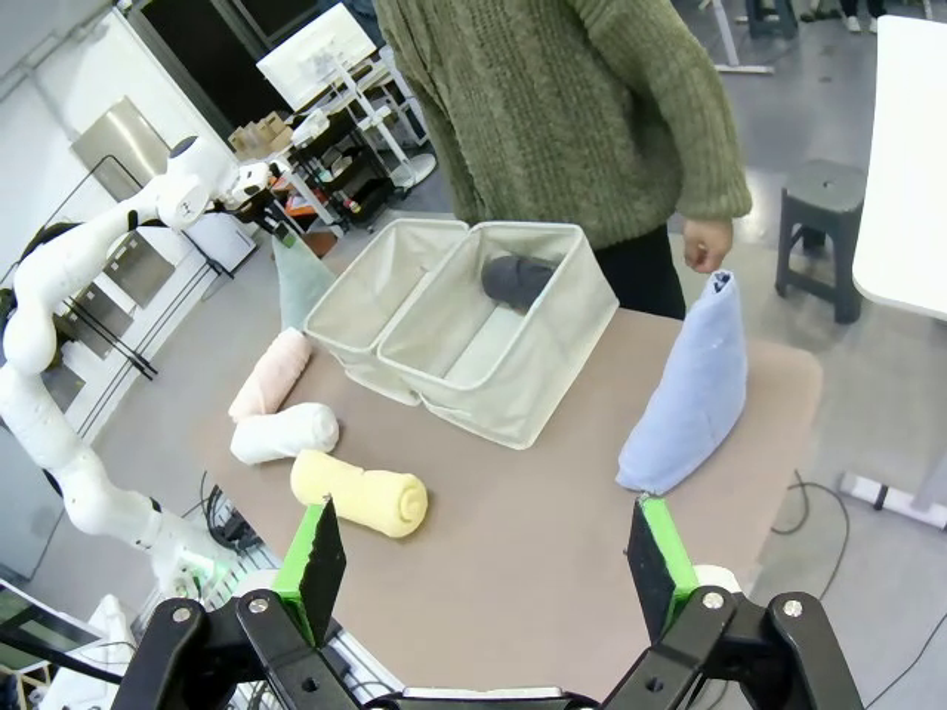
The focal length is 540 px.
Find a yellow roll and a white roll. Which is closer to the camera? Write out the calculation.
Yellow roll: pixel (386, 502), depth: about 66.9 cm
White roll: pixel (268, 437), depth: about 87.0 cm
Depths: 66.9 < 87.0
Closer to the camera: yellow roll
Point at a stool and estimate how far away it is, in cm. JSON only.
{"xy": [823, 195], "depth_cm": 134.5}
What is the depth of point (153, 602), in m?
1.067
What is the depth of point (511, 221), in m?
0.841
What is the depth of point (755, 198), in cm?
203.3
